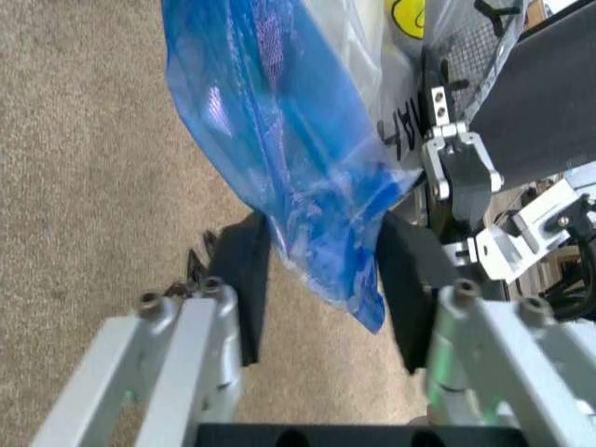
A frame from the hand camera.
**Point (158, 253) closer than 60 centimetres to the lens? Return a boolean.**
true

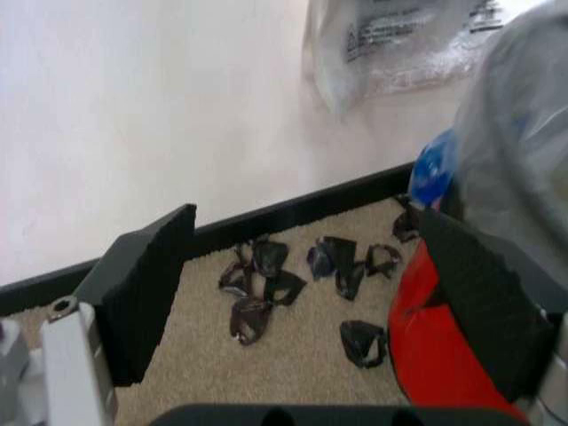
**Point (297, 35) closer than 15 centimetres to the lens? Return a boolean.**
false

